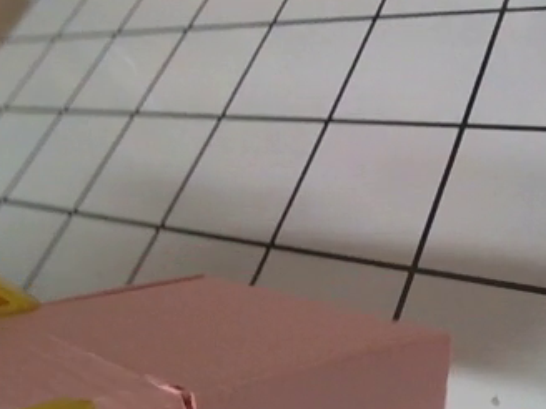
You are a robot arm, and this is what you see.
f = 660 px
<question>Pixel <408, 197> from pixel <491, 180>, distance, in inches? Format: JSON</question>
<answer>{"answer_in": 2.0}</answer>
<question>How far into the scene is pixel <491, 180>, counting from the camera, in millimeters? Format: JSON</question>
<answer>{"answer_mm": 362}</answer>
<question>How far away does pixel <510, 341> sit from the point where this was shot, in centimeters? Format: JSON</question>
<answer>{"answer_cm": 30.7}</answer>
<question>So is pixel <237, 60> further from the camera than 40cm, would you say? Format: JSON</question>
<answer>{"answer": true}</answer>
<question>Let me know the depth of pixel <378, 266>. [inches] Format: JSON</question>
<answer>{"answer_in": 14.5}</answer>
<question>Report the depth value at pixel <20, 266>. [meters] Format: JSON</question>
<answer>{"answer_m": 0.534}</answer>
